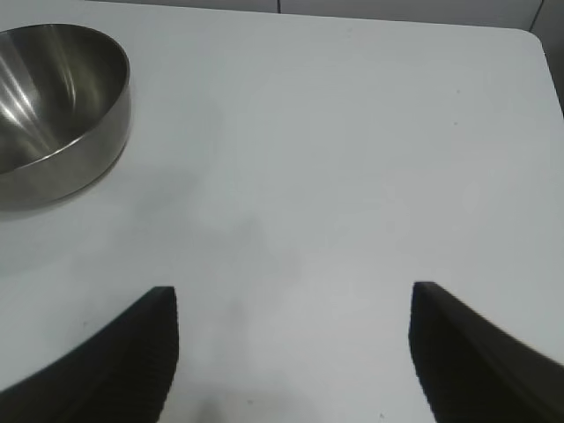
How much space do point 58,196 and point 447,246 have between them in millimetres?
335

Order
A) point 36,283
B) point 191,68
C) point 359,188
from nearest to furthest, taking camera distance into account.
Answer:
point 36,283 < point 359,188 < point 191,68

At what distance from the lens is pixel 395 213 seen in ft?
1.34

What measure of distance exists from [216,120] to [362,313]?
26.7 cm

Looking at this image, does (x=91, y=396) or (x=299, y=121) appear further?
(x=299, y=121)

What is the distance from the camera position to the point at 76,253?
14.83 inches

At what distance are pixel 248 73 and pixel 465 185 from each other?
287 millimetres

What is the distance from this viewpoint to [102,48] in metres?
0.46

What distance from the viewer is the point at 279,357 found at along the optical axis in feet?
1.05

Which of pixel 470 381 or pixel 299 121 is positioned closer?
pixel 470 381

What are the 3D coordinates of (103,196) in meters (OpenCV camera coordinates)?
(-0.167, -0.004, 0.418)

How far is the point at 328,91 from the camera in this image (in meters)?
0.53

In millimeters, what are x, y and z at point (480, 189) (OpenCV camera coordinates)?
(184, -11, 428)

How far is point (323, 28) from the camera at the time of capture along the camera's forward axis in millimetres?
629

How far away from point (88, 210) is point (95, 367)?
35.8cm

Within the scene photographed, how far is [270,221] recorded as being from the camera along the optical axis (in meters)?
0.40

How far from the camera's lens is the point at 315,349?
32.4 cm

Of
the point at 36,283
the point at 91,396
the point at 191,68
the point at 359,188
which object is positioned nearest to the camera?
the point at 91,396

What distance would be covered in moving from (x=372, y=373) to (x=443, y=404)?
0.23 m

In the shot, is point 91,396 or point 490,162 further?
point 490,162

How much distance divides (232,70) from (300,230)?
0.851 ft

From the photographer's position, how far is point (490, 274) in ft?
1.20

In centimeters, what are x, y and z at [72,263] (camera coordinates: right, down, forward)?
(-17.3, 5.0, 37.1)
